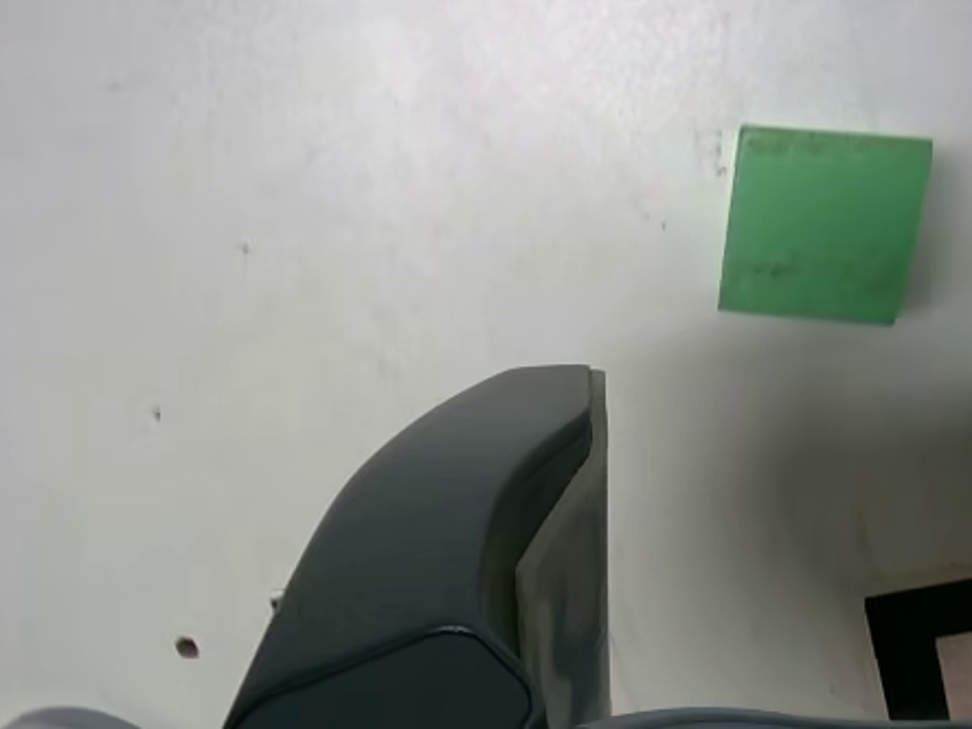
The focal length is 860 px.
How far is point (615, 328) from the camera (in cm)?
24.4
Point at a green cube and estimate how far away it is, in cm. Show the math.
Pixel: (828, 203)
Endpoints: (729, 216), (915, 233)
Span in pixels = √((915 − 729)² + (233 − 216)²) = 187 px
True span ≈ 4.0 cm
Depth = focal length × true span ÷ span in pixels = 860 × 4.0 ÷ 187 = 18.4 cm
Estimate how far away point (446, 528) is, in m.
0.086
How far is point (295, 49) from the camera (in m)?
0.230
